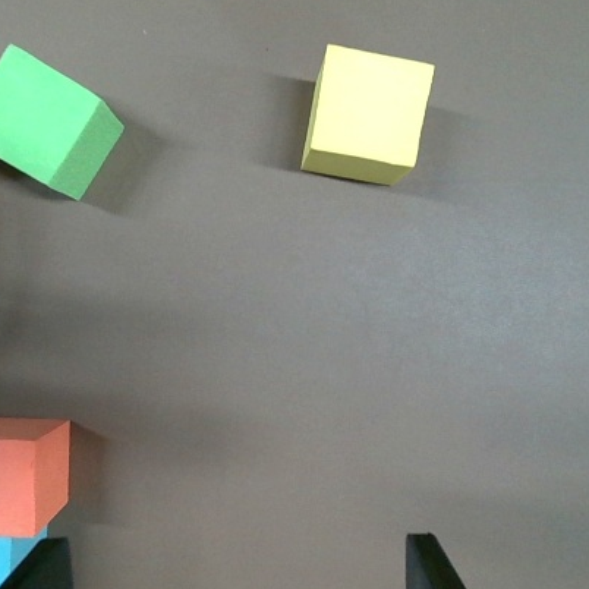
Which direction, left or right, must x grow across the image so that the yellow cube @ (x=369, y=100) gets a larger x than the orange block @ (x=2, y=468)?
Answer:
Right
Turning the picture a quarter turn clockwise, is the orange block @ (x=2, y=468) then below or above the yellow cube @ (x=369, y=100)?
Answer:
Above
Which of the orange block @ (x=2, y=468) or the yellow cube @ (x=369, y=100) leaves more empty space between itself and the top of the image?
Answer:
The orange block
